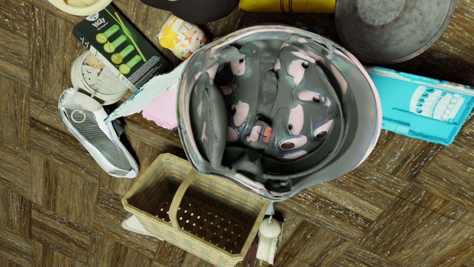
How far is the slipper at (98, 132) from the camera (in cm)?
73.5
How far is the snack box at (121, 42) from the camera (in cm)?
60.0
